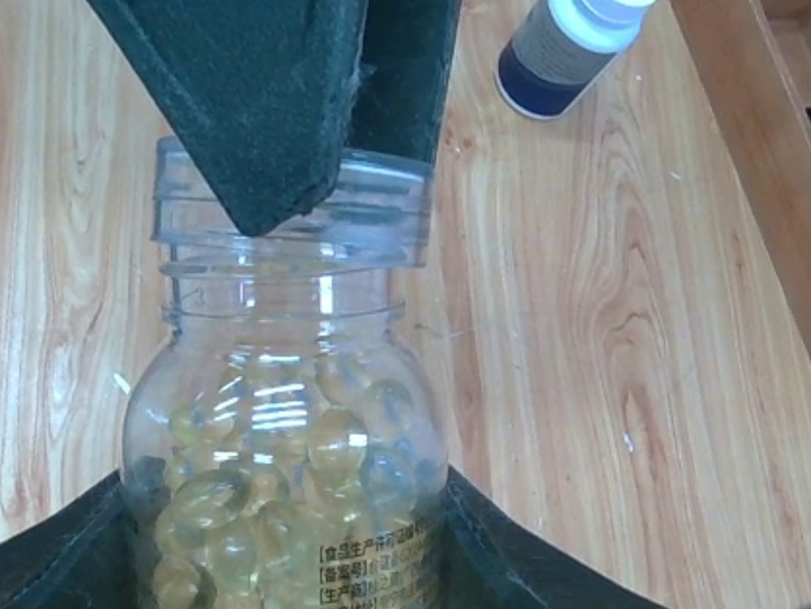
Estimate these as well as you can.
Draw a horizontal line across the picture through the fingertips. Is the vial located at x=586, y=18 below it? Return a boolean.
false
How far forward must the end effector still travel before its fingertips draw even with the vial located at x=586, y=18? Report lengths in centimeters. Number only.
28.0
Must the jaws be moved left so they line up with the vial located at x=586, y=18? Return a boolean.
false
